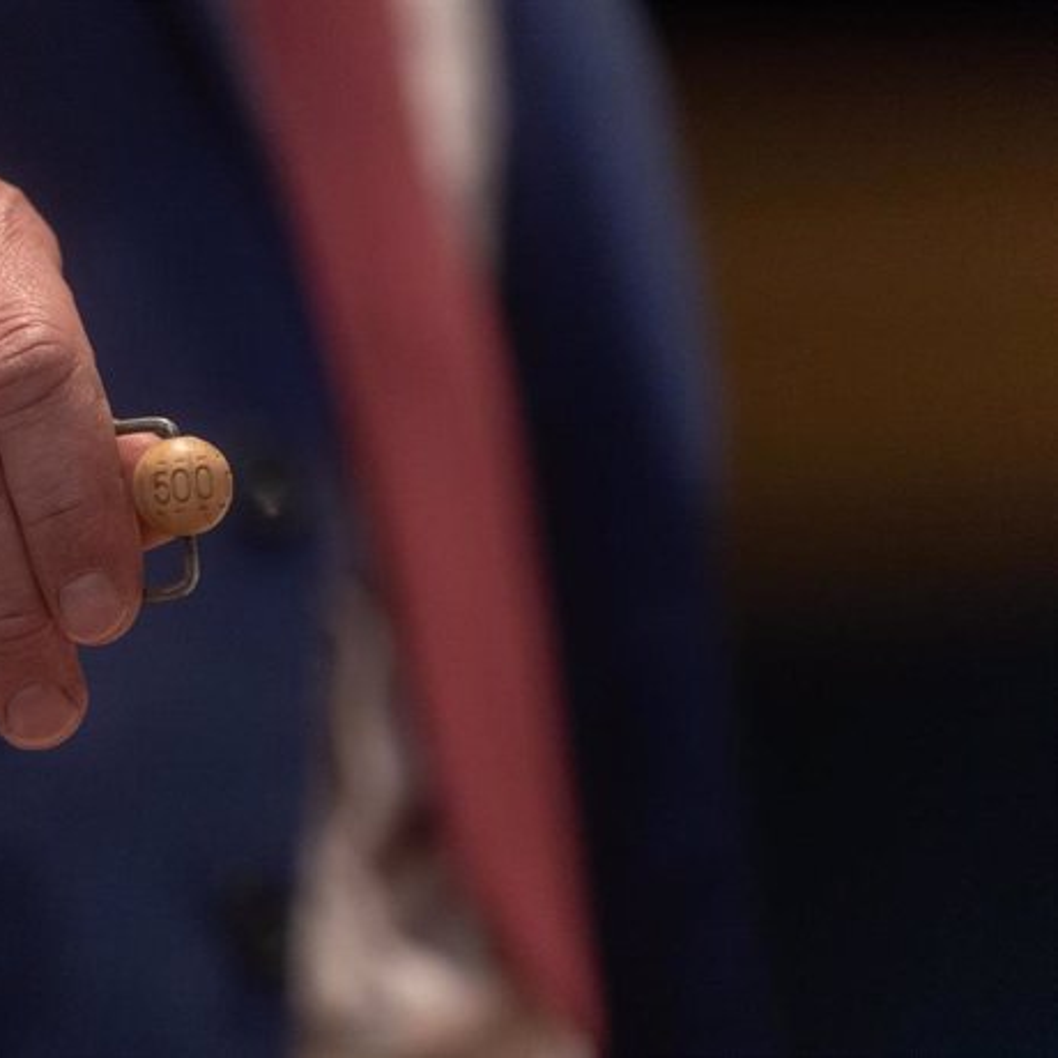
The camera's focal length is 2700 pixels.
- Teleop here, how wide is the wooden lottery ball near (182,486) so I can set the jaws?
- 1.9 cm
